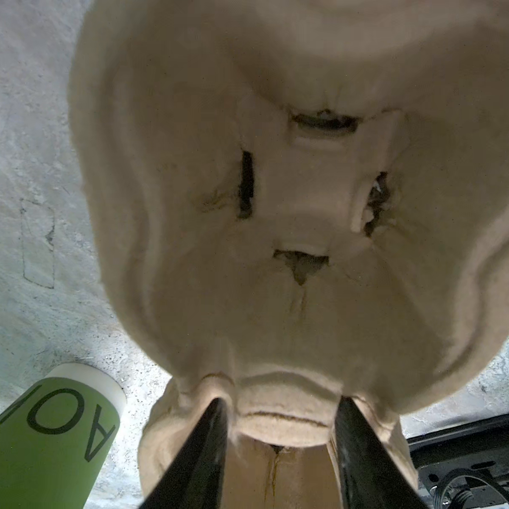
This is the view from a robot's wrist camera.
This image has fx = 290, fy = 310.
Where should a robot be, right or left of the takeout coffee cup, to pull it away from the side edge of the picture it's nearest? right
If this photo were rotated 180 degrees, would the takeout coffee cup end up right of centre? yes
